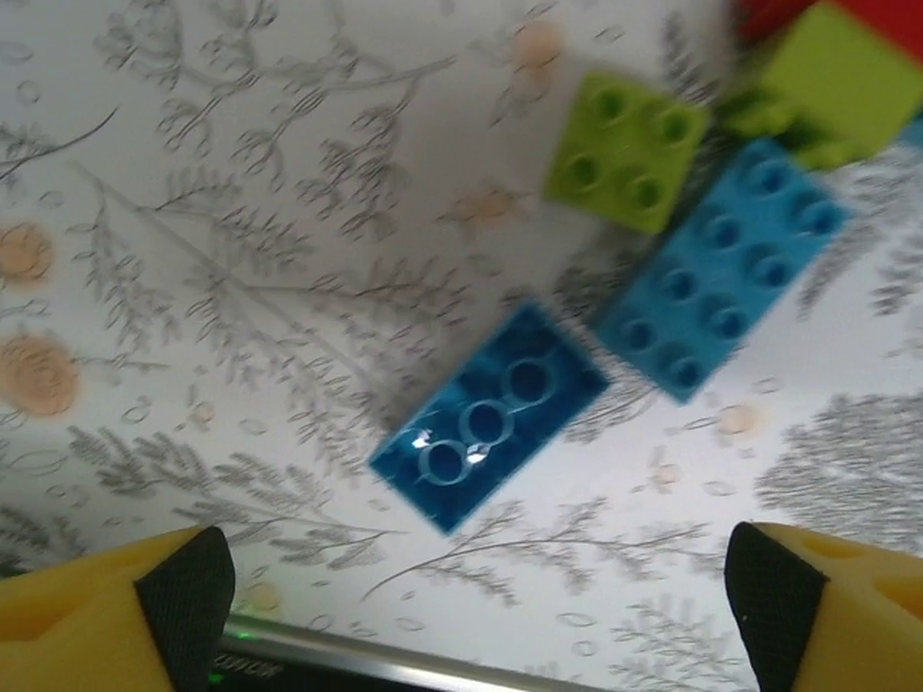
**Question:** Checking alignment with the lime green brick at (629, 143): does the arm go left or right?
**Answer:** Right.

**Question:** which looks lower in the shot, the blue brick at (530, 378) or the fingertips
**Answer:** The fingertips.

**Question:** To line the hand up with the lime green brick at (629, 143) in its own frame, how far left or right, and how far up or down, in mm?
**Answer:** Right: 38 millimeters, then up: 57 millimeters.

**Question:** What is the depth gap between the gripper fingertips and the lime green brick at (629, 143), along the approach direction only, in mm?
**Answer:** 75 millimeters.

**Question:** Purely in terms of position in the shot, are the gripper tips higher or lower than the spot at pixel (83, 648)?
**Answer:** Higher.

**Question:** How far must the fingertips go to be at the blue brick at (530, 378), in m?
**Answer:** 0.062 meters.

